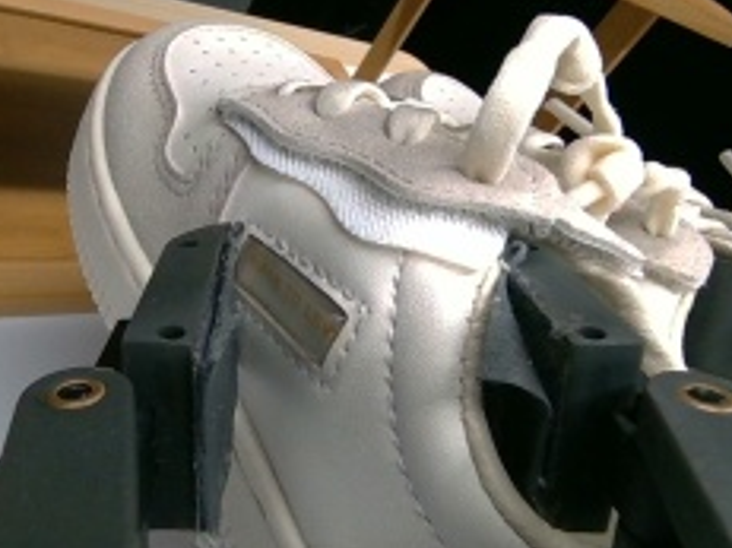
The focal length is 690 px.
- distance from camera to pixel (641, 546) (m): 0.075
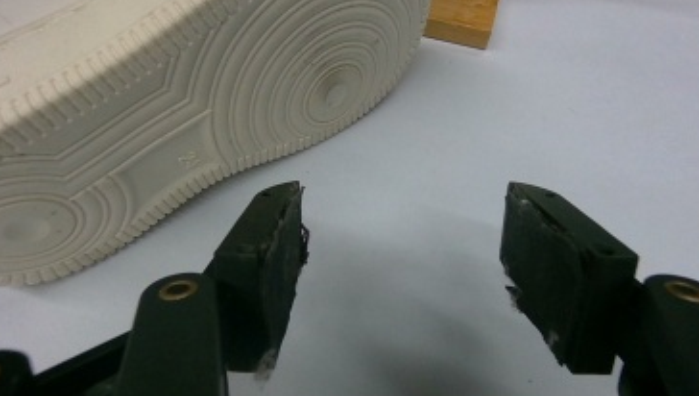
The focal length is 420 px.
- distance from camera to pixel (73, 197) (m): 0.110
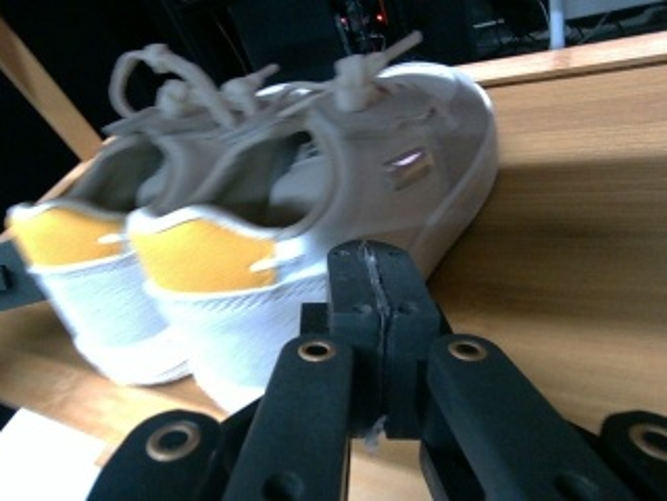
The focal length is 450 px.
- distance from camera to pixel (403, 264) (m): 0.091
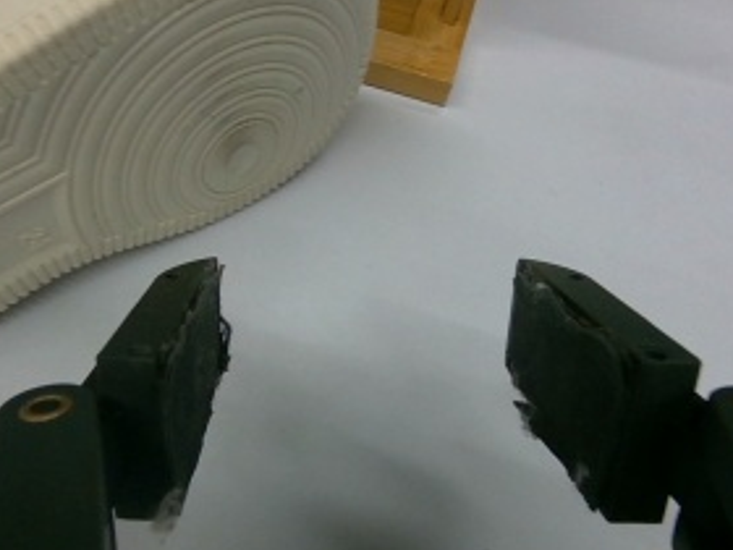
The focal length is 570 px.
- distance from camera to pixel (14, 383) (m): 0.122
